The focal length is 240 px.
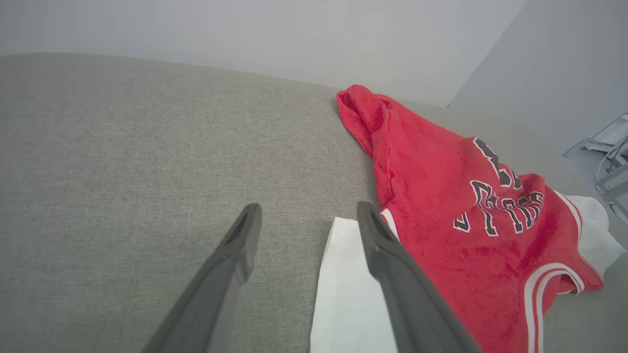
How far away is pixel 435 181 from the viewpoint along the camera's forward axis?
9.93 inches

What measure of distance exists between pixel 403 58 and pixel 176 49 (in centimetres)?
51.1

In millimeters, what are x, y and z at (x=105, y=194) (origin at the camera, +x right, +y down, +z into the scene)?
(-172, 6, 192)

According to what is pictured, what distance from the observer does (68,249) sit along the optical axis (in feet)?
0.535

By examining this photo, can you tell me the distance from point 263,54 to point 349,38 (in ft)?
0.629

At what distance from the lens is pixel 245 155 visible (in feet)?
0.826

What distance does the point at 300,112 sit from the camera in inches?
12.89

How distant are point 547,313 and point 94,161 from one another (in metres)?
0.479

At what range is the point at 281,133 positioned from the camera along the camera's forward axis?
0.287 m

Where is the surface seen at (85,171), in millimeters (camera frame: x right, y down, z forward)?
(-198, -13, 200)

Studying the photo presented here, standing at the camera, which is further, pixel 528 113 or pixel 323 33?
pixel 528 113

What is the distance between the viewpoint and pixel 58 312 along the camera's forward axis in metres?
0.143

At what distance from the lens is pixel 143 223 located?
186 millimetres

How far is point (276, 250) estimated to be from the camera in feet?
0.659

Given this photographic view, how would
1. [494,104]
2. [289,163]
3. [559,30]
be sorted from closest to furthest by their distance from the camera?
1. [289,163]
2. [559,30]
3. [494,104]

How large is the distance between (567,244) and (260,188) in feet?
1.164

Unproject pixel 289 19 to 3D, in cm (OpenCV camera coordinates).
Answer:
(-4.9, -33.6, 47.4)

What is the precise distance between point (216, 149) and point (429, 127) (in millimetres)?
270

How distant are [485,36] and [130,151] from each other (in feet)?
2.541

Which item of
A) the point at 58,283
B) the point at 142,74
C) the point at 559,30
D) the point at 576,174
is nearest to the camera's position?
the point at 58,283

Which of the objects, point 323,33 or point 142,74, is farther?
point 323,33

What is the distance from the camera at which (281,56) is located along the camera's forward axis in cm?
52.5

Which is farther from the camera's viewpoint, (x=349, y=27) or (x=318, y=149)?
(x=349, y=27)
